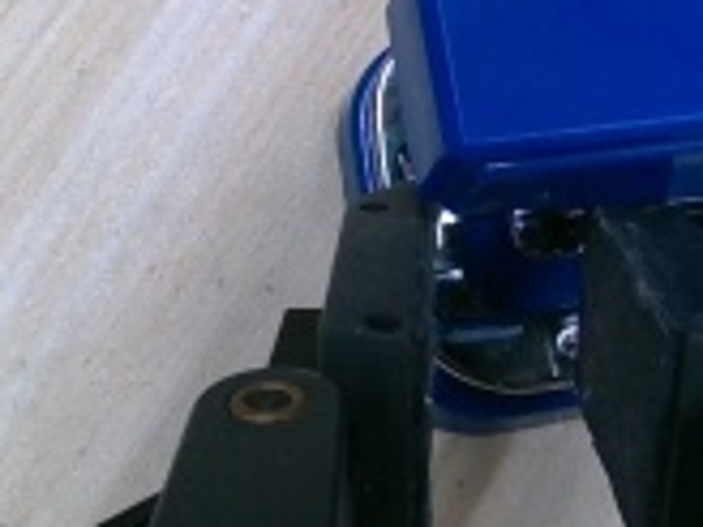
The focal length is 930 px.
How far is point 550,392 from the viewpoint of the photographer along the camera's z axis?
0.112 metres

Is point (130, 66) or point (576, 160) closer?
point (576, 160)

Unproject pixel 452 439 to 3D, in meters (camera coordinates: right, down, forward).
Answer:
(0.014, 0.024, 0.128)

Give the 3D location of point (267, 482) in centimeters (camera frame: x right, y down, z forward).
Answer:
(-0.6, 1.5, 6.6)

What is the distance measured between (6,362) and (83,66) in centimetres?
4.6

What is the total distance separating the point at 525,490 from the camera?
0.126 metres

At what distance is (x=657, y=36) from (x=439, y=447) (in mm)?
65

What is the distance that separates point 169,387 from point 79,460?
1.5 centimetres

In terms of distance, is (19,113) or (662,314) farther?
(19,113)

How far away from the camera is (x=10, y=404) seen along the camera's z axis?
0.132 metres

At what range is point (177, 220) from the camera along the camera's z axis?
0.138 m

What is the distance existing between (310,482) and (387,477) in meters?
0.014

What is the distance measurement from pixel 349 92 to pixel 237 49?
0.019 meters

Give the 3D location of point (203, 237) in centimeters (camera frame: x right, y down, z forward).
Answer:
(-2.1, -0.4, 13.8)

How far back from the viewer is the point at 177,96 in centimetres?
14.4

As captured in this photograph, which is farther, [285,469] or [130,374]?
[130,374]

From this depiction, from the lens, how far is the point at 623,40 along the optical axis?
0.280 feet

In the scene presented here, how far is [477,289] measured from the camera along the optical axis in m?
0.108

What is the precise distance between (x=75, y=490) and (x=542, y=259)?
0.070 meters

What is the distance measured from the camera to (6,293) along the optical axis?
5.36 inches

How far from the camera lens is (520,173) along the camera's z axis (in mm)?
86
